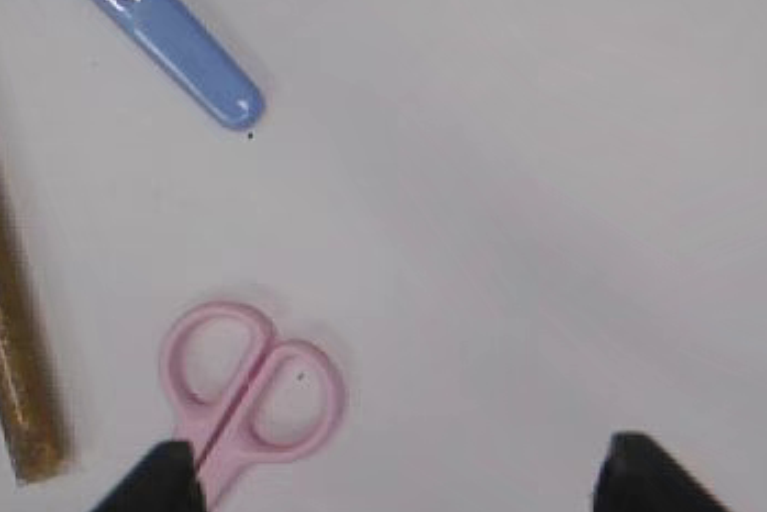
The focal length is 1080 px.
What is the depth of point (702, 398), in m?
0.30
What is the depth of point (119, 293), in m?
0.31
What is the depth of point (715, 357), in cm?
29.9
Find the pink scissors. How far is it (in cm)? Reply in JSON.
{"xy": [218, 427], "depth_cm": 30.3}
